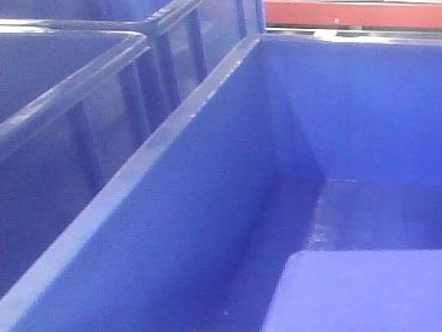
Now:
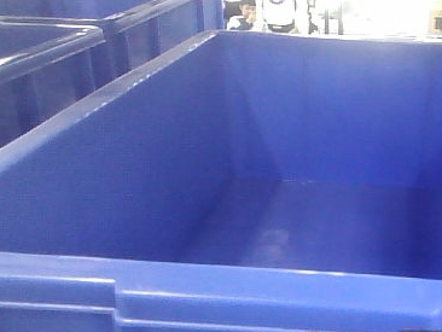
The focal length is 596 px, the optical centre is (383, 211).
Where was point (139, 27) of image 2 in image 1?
[181, 22]
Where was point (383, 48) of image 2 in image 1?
[427, 51]
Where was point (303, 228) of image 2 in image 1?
[349, 239]
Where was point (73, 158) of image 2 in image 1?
[133, 223]
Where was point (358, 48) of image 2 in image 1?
[401, 52]
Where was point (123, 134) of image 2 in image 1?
[177, 181]
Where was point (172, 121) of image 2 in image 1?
[220, 148]
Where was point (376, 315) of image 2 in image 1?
out of view
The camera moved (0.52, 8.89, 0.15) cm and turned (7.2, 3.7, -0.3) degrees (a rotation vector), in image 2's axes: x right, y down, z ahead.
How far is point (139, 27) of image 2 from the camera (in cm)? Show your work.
Same point in image 1: (181, 22)
Lens distortion: small
With the camera's turn undone = (181, 22) rotated by (-7.2, -3.7, 0.3) degrees = (145, 97)
Parallax in y = 97 − 27 = 70 px
Pixels from centre = 97 − 211 = -114 px
Depth = (focal length × move down − pixels from centre × move ahead) ÷ parallax = (596 × 8.89 − (-114) × 0.15) ÷ 70 = (5298.44 − (-17.1)) ÷ 70 = 5315.54 ÷ 70 = 75.9 cm
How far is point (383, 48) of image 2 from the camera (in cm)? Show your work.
Same point in image 1: (427, 51)
Lens distortion: small
With the camera's turn undone = (427, 51) rotated by (-7.2, -3.7, 0.3) degrees = (388, 130)
Parallax in y = 130 − 48 = 82 px
Pixels from centre = 130 − 211 = -81 px
Depth = (focal length × move down − pixels from centre × move ahead) ÷ parallax = (596 × 8.89 − (-81) × 0.15) ÷ 82 = (5298.44 − (-12.15)) ÷ 82 = 5310.59 ÷ 82 = 64.8 cm
